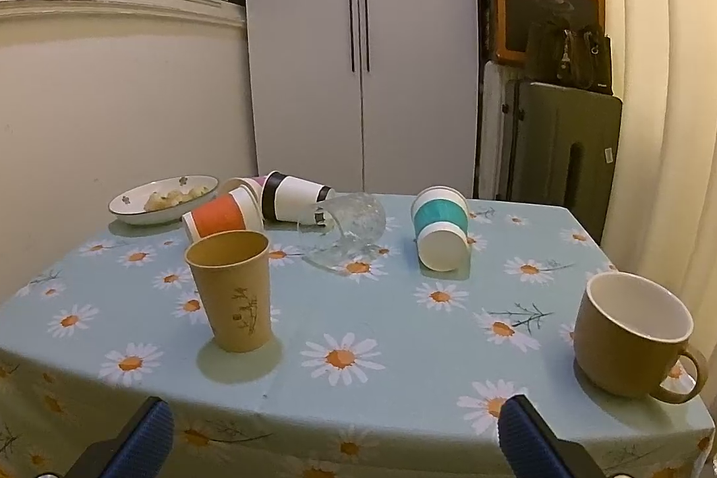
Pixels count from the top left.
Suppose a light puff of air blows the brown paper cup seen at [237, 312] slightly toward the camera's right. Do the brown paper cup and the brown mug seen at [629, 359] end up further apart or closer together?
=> Closer together
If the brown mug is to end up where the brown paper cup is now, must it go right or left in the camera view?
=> Left
